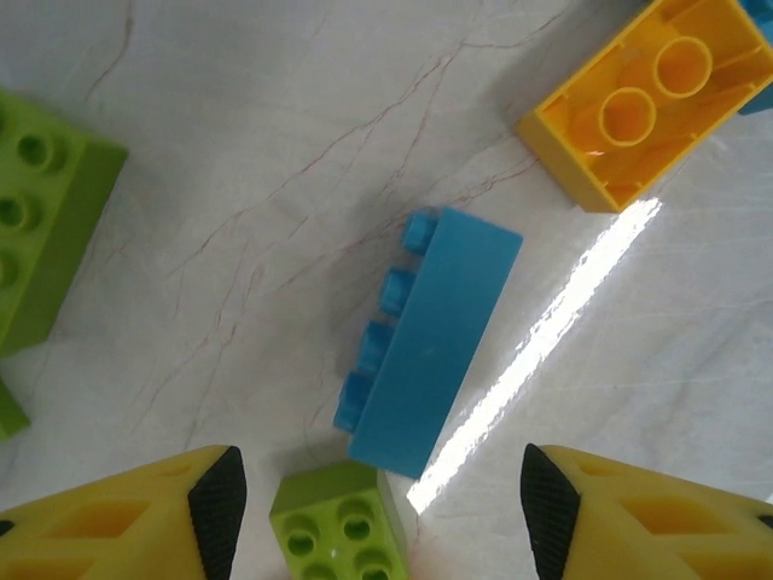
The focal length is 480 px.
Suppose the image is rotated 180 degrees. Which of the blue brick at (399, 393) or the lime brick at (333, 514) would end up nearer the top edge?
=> The lime brick
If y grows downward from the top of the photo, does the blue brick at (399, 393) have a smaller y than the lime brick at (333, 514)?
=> Yes
